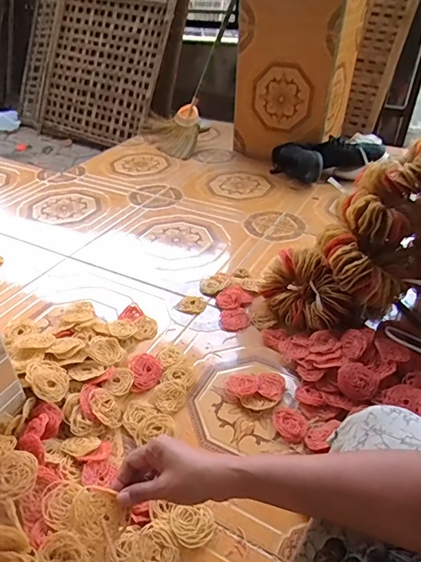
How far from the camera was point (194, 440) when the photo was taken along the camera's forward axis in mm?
646

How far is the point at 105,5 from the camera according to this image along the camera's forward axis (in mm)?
1973

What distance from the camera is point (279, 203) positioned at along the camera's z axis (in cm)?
130.2

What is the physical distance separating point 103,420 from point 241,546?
0.885 feet

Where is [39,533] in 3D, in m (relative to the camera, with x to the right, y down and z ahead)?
(-0.208, 0.306, 0.493)

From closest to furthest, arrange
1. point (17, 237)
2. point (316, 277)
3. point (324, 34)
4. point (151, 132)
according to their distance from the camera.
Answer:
1. point (316, 277)
2. point (17, 237)
3. point (324, 34)
4. point (151, 132)

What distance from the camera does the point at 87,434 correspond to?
63.4 centimetres

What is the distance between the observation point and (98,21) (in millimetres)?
2000

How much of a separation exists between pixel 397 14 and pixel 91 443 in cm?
171.0

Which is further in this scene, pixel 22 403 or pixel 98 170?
pixel 98 170

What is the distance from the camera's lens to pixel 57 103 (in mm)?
2142

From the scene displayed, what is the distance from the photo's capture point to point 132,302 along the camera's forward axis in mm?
932

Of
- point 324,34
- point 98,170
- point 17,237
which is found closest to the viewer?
point 17,237

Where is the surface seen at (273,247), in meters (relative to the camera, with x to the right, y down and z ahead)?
(0.158, -0.082, 1.094)

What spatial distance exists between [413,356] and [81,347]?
0.559 m

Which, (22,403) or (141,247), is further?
(141,247)

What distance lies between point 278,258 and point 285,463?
1.701ft

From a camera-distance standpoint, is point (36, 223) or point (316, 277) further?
point (36, 223)

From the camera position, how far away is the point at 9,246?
44.70 inches

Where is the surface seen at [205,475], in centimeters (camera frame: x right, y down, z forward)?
(-0.5, 19.5, 41.7)

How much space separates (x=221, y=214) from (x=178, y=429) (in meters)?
0.748

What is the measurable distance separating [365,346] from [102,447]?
454 millimetres

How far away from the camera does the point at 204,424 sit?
67.2 centimetres
